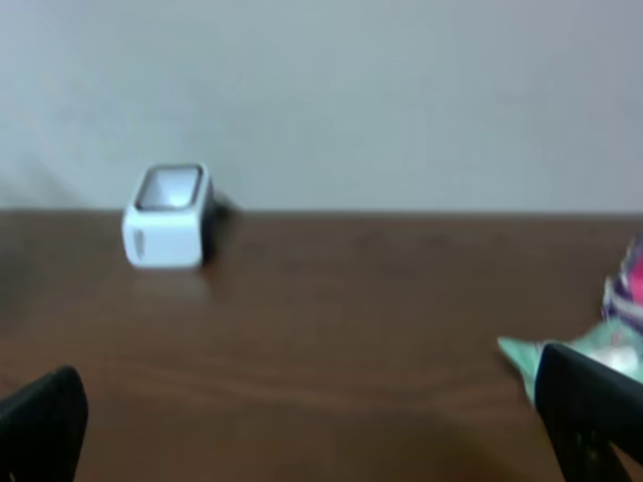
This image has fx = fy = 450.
Operator: How far is the mint-green packet beyond where the jaws currently end, along the gripper axis? Roughly is fine.
Robot: 197 mm
Operator: Give the lateral move that would center the gripper on the mint-green packet. Roughly is fine.
Robot: right 233 mm
